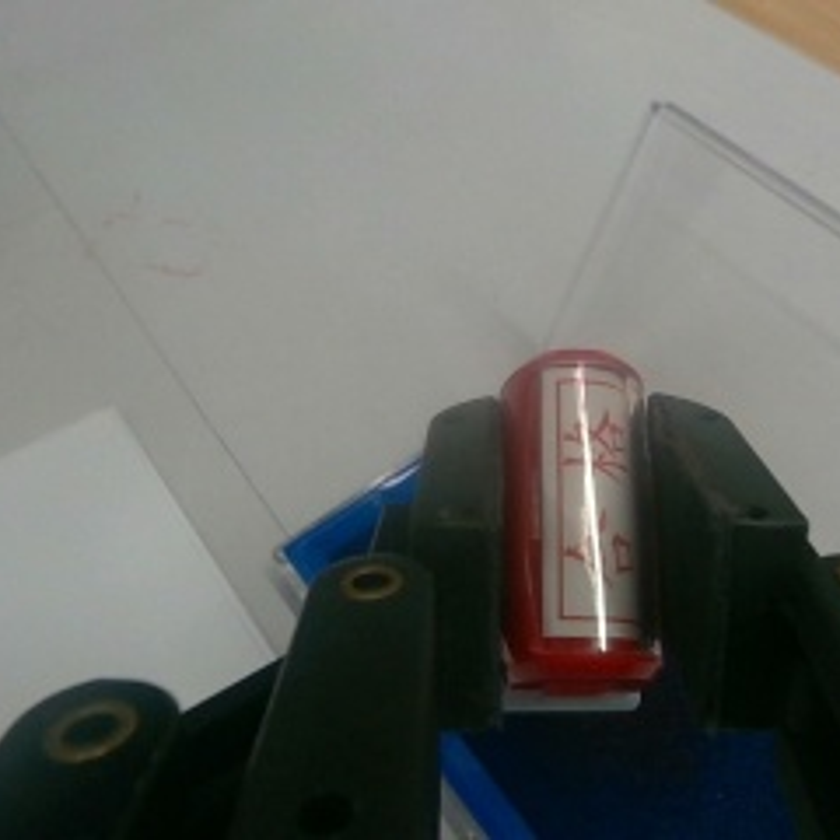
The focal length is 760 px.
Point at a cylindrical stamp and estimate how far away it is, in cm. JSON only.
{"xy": [575, 628], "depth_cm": 8.5}
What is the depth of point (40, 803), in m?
0.051
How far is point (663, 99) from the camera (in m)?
0.321
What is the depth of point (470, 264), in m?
0.265
